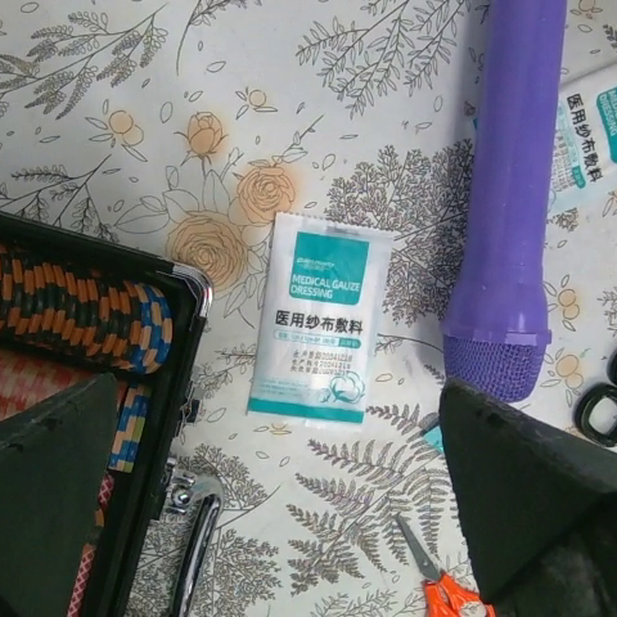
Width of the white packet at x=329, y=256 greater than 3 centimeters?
Yes.

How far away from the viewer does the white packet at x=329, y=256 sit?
Around 26.9 centimeters.

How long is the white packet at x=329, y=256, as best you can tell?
Around 9.9 centimeters.

